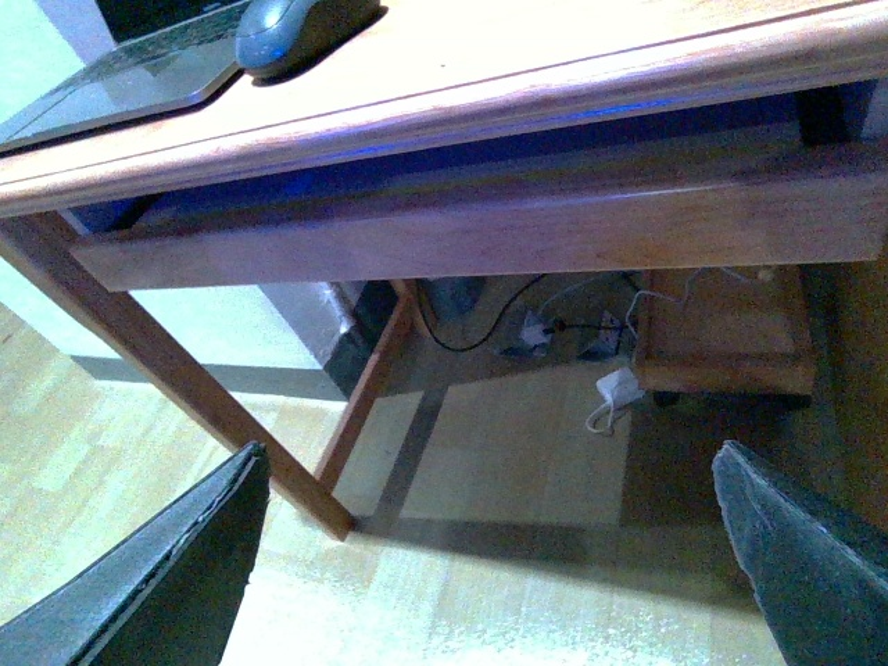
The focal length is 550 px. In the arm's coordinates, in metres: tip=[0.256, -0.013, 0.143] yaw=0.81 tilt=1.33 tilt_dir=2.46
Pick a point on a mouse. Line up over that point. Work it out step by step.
Mouse: pixel (299, 28)
Where the gripper would land: (507, 504)
Gap right in the picture ≈ -0.086 m
Gap up in the picture ≈ 0.279 m
Picture right, in the arm's axes = (cos(yaw), sin(yaw)) = (cos(0.81), sin(0.81)) = (0.689, 0.724)
Picture up, in the arm's axes = (-sin(yaw), cos(yaw)) = (-0.724, 0.689)
Move = gap right × picture right + gap up × picture up = -0.086 × (0.689, 0.724) + 0.279 × (-0.724, 0.689) = (-0.261, 0.130) m
Target = tip + move = (0.256, -0.013) + (-0.261, 0.130) = (-0.005, 0.117) m
Distance to move = √((-0.261)² + 0.130²) = 0.292 m
Lined up before the move (within 0.02 m)? 0.292 ≥ 0.02, so no
